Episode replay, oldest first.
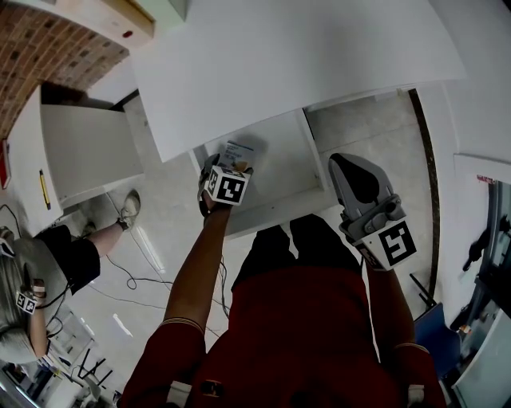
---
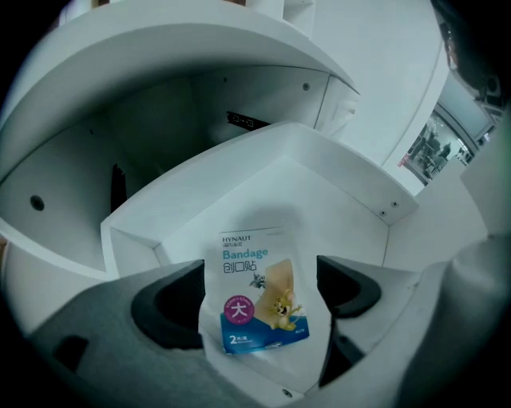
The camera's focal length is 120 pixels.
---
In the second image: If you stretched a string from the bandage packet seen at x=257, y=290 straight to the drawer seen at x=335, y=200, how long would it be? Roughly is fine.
~20cm
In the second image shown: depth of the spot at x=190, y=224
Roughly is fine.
The depth is 18cm.
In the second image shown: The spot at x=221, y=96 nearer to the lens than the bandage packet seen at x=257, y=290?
nope
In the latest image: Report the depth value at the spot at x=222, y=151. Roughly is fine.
Somewhere near 16cm.
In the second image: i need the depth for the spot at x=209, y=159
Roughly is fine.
Around 15cm.
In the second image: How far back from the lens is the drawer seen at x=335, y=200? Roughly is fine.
About 21cm from the camera.
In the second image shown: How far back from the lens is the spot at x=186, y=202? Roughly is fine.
Somewhere near 16cm.
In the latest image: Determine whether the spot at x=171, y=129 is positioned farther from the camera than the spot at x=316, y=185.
yep
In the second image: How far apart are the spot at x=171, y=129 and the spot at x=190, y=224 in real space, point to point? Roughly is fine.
I'd say 51cm.
